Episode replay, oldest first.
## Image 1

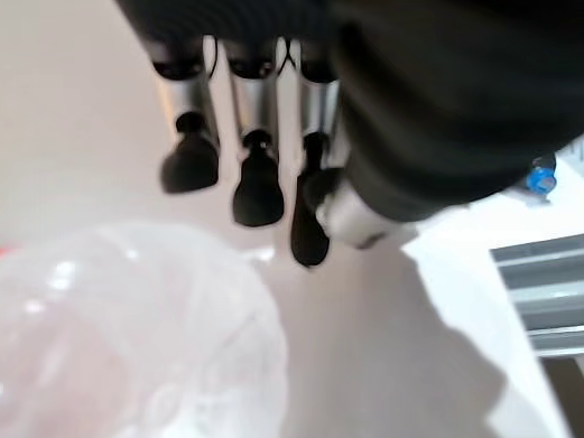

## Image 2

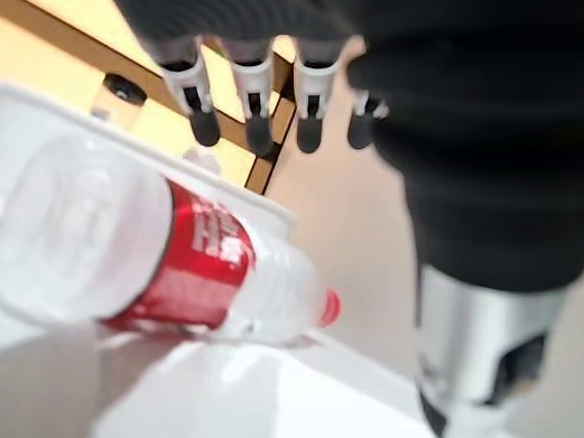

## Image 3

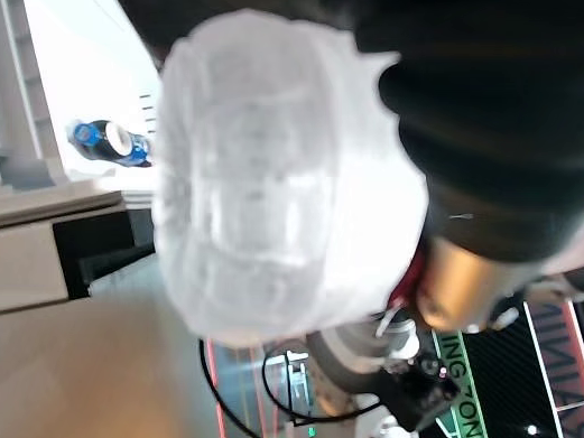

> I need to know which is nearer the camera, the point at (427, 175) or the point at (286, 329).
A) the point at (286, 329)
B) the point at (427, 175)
B)
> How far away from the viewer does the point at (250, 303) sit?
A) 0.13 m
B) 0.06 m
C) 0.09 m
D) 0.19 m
C)
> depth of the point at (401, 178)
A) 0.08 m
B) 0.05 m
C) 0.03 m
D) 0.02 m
A)
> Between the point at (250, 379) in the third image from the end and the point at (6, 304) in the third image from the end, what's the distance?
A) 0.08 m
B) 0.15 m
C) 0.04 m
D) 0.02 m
B)
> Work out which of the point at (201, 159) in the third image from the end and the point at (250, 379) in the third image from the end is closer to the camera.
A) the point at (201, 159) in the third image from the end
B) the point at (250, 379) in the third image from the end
A)
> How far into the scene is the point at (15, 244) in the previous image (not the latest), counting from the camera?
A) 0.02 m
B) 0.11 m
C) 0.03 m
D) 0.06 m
B)
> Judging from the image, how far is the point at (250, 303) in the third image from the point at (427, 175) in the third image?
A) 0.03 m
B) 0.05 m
B)
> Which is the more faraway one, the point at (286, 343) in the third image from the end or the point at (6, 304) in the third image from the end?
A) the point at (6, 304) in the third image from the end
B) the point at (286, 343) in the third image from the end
A)
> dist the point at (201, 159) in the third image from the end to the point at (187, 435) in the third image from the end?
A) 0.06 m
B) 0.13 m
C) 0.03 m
B)
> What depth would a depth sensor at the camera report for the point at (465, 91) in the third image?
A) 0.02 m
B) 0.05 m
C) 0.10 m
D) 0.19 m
B)
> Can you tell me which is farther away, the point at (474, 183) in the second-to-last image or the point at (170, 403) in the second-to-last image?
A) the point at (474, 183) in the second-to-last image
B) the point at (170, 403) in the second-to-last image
B)
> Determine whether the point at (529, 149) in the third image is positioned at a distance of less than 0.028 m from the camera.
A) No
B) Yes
A)
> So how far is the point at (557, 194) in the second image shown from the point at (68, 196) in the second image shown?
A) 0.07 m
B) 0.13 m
B)
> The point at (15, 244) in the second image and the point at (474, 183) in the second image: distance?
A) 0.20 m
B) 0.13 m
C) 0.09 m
B)
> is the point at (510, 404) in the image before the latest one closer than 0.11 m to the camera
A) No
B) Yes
B)
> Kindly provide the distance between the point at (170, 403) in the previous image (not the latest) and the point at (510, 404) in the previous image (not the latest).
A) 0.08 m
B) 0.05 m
A)
